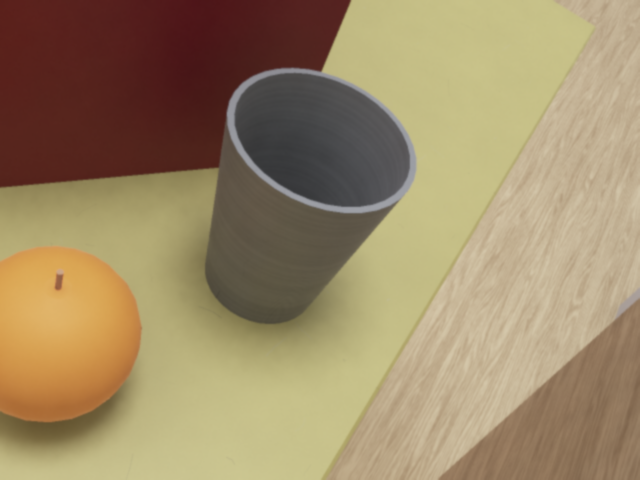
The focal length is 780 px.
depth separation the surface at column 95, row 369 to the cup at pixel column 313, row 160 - 97 mm
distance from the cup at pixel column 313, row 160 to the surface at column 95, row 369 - 153 mm
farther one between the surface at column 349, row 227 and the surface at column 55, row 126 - The surface at column 55, row 126
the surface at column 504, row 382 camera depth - 1409 mm
